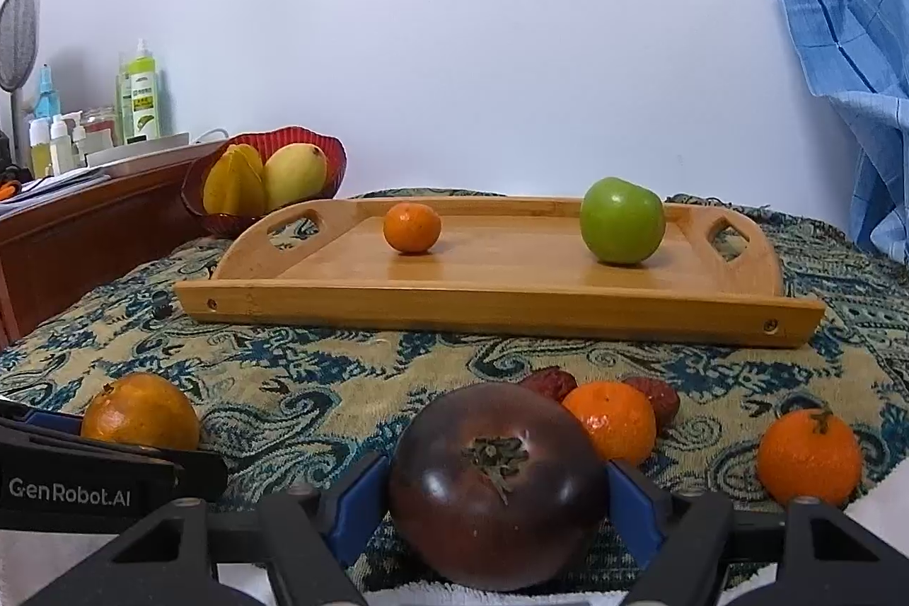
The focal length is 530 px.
- Find the depth of the bamboo tray.
- Roughly 26.3 cm.
- I want to know how far the dark purple tomato near x=498, y=496 is from the bamboo tray near x=502, y=304.
- Roughly 16.0 cm in a straight line.
- Before I pick it up, is the dark purple tomato wider than 6.8 cm? Reply YES or NO.
- NO
- What's the camera's distance to the dark purple tomato?
- It's roughly 11.2 cm from the lens.
